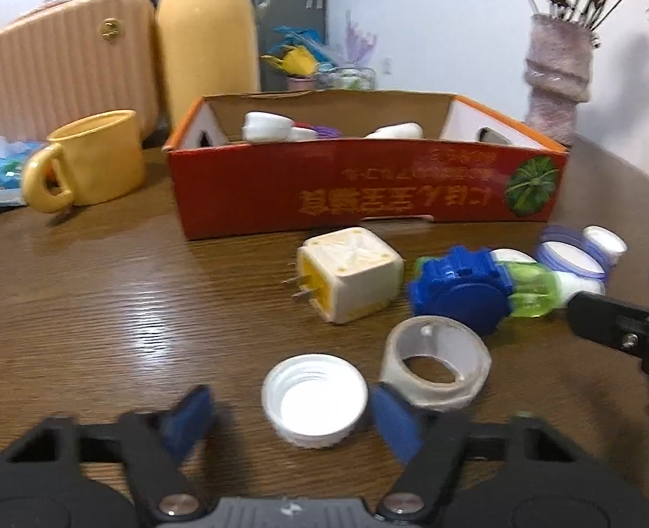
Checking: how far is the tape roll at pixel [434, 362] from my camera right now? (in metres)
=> Around 0.182 metres
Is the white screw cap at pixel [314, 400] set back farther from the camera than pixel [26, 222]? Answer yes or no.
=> No
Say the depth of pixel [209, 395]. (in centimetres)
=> Around 13.1 centimetres
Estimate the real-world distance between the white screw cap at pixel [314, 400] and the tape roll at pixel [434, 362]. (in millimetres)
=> Around 69 millimetres
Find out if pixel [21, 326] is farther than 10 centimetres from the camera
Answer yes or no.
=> Yes
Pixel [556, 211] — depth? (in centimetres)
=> Around 34.4 centimetres
